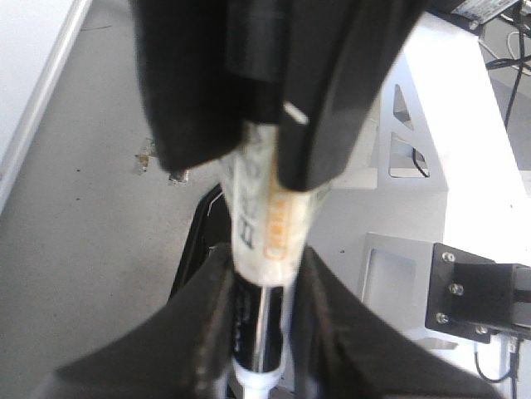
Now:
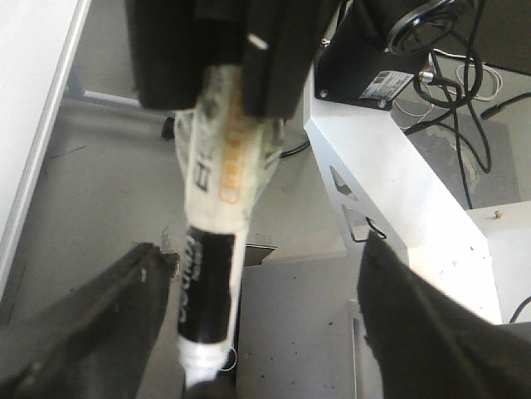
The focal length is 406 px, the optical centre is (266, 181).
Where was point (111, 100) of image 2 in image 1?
out of view
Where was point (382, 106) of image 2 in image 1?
[472, 28]
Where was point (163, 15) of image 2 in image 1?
on the gripper
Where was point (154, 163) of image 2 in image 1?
hidden
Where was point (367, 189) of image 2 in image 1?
[430, 118]
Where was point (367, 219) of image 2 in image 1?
[415, 152]
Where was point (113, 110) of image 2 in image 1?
out of view
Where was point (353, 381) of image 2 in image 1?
hidden
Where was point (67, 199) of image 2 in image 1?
[87, 78]
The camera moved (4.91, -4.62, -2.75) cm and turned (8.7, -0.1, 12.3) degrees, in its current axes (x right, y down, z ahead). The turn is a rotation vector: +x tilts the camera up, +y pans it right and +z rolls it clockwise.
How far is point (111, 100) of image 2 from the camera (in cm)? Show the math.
Same point in image 1: out of view, so can't triangulate
Depth ≈ 117.6 cm
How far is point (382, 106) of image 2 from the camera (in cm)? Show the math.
Same point in image 1: (472, 28)
Lens distortion: small
Corrected for the turn = (472, 28) rotated by (-8.7, 0.1, -12.3) degrees = (433, 57)
Parallax in x = 433 - 382 = 51 px
Pixels from centre = 433 - 266 = 167 px
Depth = (focal length × move right - pixels from centre × move ahead) / parallax = (406 × 4.91 - 167 × (-2.75)) / 51 = (1993.46 - (-459.25)) / 51 = 2452.71 / 51 = 48.1 cm
